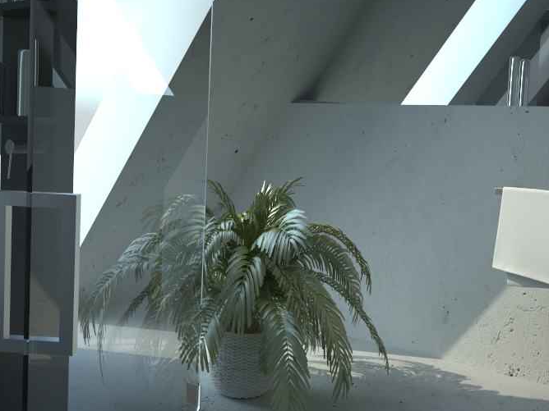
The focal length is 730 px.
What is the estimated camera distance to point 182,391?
149 cm

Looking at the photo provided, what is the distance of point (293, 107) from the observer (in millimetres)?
4017

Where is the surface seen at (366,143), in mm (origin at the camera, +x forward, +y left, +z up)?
(3733, -476, 318)

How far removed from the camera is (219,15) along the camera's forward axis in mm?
3174

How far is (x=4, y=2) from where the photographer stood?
76.6 inches

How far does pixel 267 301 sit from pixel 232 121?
4.76ft

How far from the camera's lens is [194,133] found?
1.47 metres

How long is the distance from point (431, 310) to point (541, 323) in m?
0.53

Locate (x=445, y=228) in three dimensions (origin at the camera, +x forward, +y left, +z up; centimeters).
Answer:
(349, -82, -11)

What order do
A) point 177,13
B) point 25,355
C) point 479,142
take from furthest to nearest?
point 479,142 > point 177,13 > point 25,355

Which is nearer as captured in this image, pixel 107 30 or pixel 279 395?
pixel 107 30

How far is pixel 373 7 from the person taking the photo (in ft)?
12.5

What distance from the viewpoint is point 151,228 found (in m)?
1.14

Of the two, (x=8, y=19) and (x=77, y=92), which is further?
(x=8, y=19)

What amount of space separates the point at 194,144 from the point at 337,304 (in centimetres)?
257

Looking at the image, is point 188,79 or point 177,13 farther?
point 188,79

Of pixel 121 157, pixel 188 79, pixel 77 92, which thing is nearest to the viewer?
pixel 77 92

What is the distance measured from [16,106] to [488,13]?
2.31 meters

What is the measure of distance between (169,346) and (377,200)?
8.21 feet

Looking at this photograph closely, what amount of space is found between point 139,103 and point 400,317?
2.86 meters

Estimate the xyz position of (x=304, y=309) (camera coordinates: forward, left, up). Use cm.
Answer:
(257, -11, -37)

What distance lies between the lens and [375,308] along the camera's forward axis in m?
3.76

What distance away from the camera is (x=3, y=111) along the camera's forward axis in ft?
6.55
